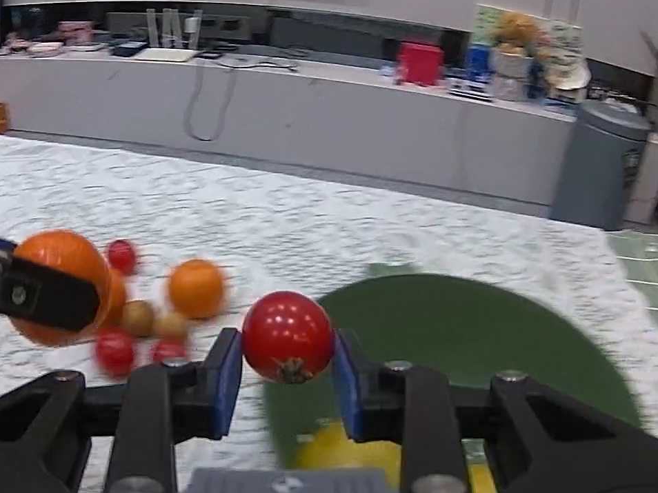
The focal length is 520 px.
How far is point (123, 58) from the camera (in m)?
1.68
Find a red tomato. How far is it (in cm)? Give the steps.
Pixel: (287, 336)
Edge pixels: (288, 291), (288, 383)
Apparent size = 383 - 291 = 92 px
Real size ≈ 2.7 cm
Distance from the camera = focal length * real size / apparent size = 520 * 2.7 / 92 = 15.3 cm
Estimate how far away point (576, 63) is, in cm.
153.5
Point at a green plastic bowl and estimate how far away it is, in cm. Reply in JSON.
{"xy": [490, 341], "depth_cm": 30.1}
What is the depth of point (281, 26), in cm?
181.5
